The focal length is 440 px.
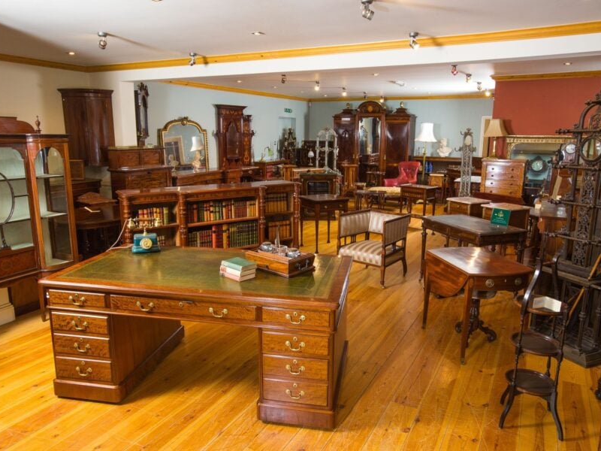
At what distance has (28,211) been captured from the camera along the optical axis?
429 cm

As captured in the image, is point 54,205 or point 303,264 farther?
point 54,205

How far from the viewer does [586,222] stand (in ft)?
11.6

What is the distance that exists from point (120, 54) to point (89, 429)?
4.84m

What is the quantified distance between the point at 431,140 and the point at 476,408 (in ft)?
30.7

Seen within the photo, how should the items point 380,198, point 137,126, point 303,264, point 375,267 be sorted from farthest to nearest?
point 380,198 > point 137,126 > point 375,267 > point 303,264

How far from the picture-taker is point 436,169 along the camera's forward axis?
12.1m

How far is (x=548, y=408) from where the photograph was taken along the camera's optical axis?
297 cm

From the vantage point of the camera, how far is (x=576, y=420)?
2849mm

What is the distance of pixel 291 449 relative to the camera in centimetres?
257

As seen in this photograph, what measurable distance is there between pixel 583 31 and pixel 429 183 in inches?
304

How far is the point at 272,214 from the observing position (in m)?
5.98

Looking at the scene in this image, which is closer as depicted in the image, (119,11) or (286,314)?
(286,314)

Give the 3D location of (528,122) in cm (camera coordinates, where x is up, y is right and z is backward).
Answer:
(189, 421, -816)

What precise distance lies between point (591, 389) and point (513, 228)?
1866 mm

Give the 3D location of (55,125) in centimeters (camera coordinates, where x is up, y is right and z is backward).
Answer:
(147, -362, -658)

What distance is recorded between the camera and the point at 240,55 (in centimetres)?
581

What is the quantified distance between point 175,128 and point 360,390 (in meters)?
7.05

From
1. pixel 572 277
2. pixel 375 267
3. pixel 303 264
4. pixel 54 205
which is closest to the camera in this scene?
pixel 303 264

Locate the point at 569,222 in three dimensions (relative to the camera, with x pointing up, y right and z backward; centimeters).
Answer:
(3, 225, -370)

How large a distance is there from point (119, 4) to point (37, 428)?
3.24 m

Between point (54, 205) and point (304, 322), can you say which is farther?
point (54, 205)

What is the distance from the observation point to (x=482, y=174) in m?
8.62
